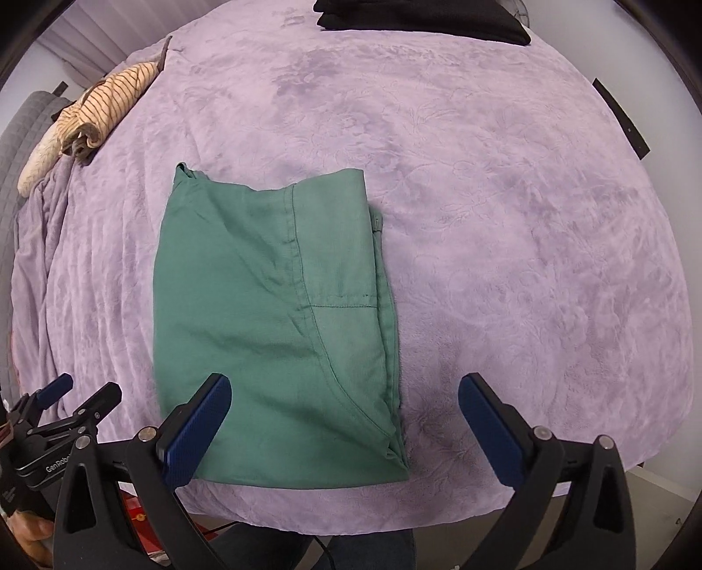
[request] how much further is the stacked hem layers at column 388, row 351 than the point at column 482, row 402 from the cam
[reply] The range offset of the stacked hem layers at column 388, row 351 beyond the point at column 482, row 402 is 0.133 metres.
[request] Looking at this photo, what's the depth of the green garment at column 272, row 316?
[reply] In this image, the depth of the green garment at column 272, row 316 is roughly 0.228 metres.
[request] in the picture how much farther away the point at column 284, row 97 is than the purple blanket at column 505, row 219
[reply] The extra depth of the point at column 284, row 97 over the purple blanket at column 505, row 219 is 0.075 metres.
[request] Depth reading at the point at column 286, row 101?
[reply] Along the camera's viewing axis, the point at column 286, row 101 is 0.300 metres out.
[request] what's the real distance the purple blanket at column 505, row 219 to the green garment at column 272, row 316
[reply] The distance from the purple blanket at column 505, row 219 to the green garment at column 272, row 316 is 0.238 metres.
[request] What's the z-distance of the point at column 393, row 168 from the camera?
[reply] The point at column 393, row 168 appears at a camera distance of 0.262 metres.
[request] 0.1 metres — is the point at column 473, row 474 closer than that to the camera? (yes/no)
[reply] No
